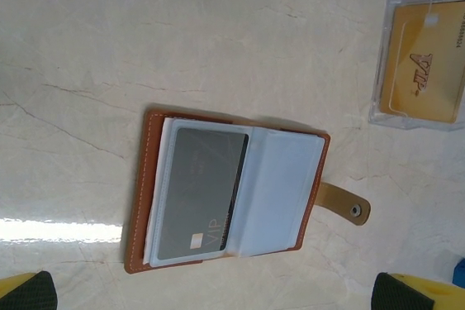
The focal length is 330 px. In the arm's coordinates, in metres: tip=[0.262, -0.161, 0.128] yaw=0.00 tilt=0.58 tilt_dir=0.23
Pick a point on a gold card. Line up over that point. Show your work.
Gold card: at (433, 38)
Going straight down, the gripper lands at: (105, 176)
Error right in the picture ≈ 0.245 m
Error up in the picture ≈ 0.077 m
Picture right, in the arm's axes = (cos(yaw), sin(yaw)) = (cos(0.00), sin(0.00)) = (1.000, 0.000)
Picture up, in the arm's axes = (-sin(yaw), cos(yaw)) = (0.000, 1.000)
Move = error right × picture right + error up × picture up = 0.245 × (1.000, 0.000) + 0.077 × (0.000, 1.000) = (0.245, 0.077) m
Goal = tip + move = (0.262, -0.161) + (0.245, 0.077) = (0.507, -0.084) m
Distance to move = √(0.245² + 0.077²) = 0.257 m
Lined up before the move (within 0.02 m)? 0.257 ≥ 0.02, so no
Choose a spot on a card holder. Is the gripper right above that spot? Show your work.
Card holder: at (284, 159)
Going straight down, the gripper lands at: (105, 176)
Error right in the picture ≈ 0.125 m
Error up in the picture ≈ -0.008 m (as if seen from straight overhead; perspective puts the point's pixel above the landing spot)
Picture right, in the arm's axes = (cos(yaw), sin(yaw)) = (cos(0.00), sin(0.00)) = (1.000, 0.000)
Picture up, in the arm's axes = (-sin(yaw), cos(yaw)) = (0.000, 1.000)
Move = error right × picture right + error up × picture up = 0.125 × (1.000, 0.000) + (-0.008) × (0.000, 1.000) = (0.125, -0.008) m
Goal = tip + move = (0.262, -0.161) + (0.125, -0.008) = (0.387, -0.169) m
Distance to move = √(0.125² + (-0.008)²) = 0.125 m
Lined up (within 0.02 m)? 0.125 ≥ 0.02, so no
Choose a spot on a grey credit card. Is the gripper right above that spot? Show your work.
Grey credit card: at (207, 163)
Going straight down, the gripper lands at: (105, 176)
Error right in the picture ≈ 0.060 m
Error up in the picture ≈ 0.000 m
Picture right, in the arm's axes = (cos(yaw), sin(yaw)) = (cos(0.00), sin(0.00)) = (1.000, 0.000)
Picture up, in the arm's axes = (-sin(yaw), cos(yaw)) = (0.000, 1.000)
Move = error right × picture right + error up × picture up = 0.060 × (1.000, 0.000) + 0.000 × (0.000, 1.000) = (0.060, 0.000) m
Goal = tip + move = (0.262, -0.161) + (0.060, 0.000) = (0.322, -0.161) m
Distance to move = √(0.060² + 0.000²) = 0.060 m
Lined up (within 0.02 m)? 0.060 ≥ 0.02, so no
